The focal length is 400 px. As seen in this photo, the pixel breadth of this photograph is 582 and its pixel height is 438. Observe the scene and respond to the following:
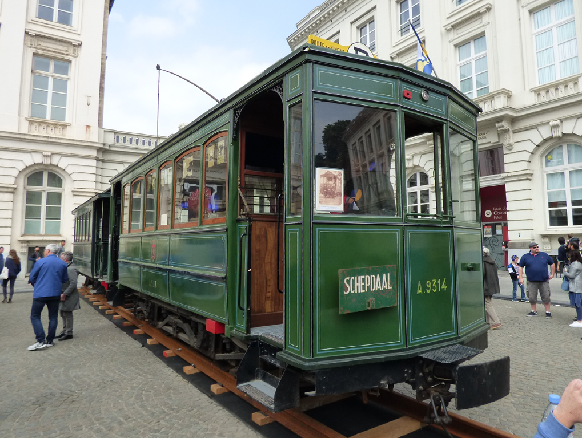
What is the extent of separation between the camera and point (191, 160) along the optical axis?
508 centimetres

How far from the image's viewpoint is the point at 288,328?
3098 millimetres

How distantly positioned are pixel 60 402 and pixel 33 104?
18161 mm

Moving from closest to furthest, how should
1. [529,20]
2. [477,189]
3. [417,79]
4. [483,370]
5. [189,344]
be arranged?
[483,370] → [417,79] → [477,189] → [189,344] → [529,20]

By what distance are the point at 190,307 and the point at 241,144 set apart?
2069mm

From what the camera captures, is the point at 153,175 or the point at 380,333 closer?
the point at 380,333

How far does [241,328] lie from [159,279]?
2.51 m

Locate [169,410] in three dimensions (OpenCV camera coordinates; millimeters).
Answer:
(-1176, 1852, 3885)

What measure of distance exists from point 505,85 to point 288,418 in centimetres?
1478

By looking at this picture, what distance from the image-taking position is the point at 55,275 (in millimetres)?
6441

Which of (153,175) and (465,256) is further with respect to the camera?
(153,175)

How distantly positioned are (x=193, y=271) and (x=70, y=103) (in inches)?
701

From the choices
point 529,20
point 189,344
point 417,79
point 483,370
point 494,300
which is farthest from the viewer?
point 529,20

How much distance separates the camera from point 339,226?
300cm

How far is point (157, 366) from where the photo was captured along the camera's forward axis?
17.4 feet

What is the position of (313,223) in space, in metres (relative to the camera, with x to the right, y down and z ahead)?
(0.16, 0.04, 2.92)

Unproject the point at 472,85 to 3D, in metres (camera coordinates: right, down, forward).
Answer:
(7.11, -5.26, 15.79)

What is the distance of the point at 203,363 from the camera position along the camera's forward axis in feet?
16.8

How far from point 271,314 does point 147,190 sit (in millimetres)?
3559

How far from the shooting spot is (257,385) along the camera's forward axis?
343 centimetres

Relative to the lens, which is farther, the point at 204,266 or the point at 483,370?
the point at 204,266

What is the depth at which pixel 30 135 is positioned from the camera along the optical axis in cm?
1739

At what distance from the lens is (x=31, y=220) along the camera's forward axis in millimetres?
17797
